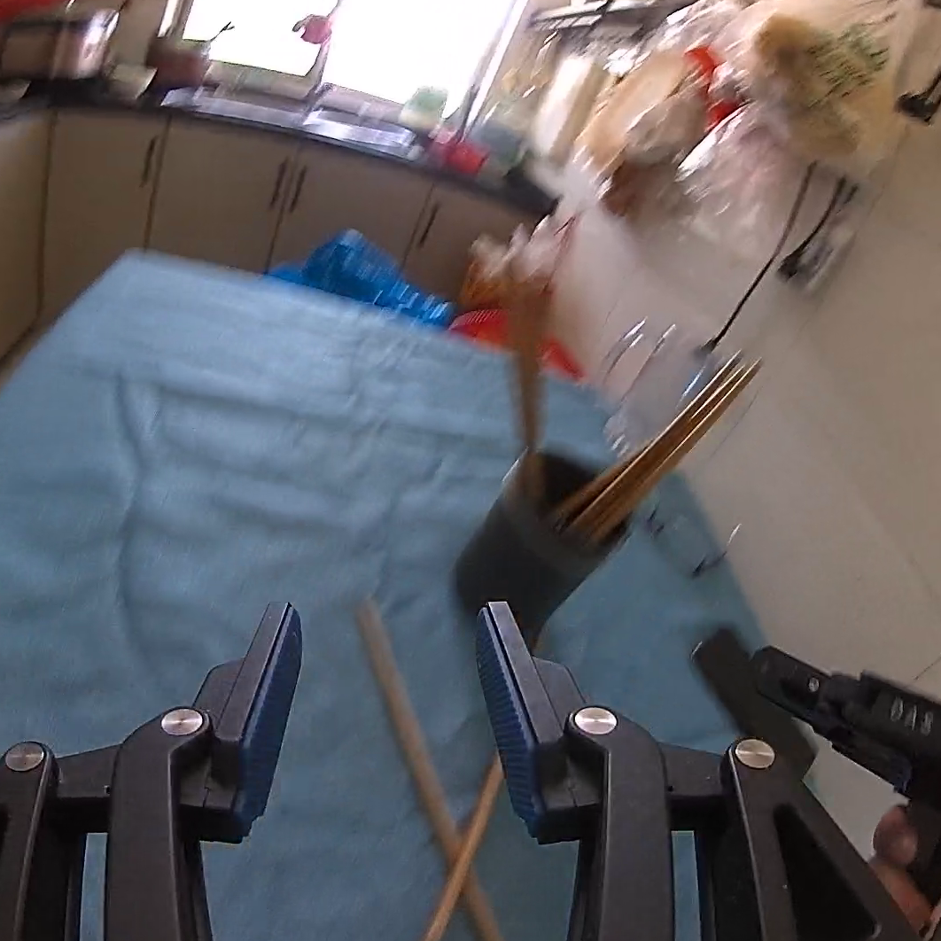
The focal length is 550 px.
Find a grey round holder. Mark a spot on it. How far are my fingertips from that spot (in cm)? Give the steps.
Where the fingertips would meet: pixel (389, 618), depth ≈ 13.1 cm
Grey round holder: pixel (524, 563), depth ≈ 30.7 cm
Forward = object depth − fingertip depth = 30.7 − 13.1 = 17.6 cm
Right of the fingertips ≈ 7.8 cm
Down from the fingertips ≈ 1.6 cm
Total distance = √(forward² + right² + down²) = √(17.6² + 7.8² + 1.6²) = 19.3 cm
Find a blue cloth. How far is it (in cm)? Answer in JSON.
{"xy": [209, 447], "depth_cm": 37.1}
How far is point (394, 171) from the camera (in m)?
1.280
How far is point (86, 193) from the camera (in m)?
1.207
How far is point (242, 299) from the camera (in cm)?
54.1
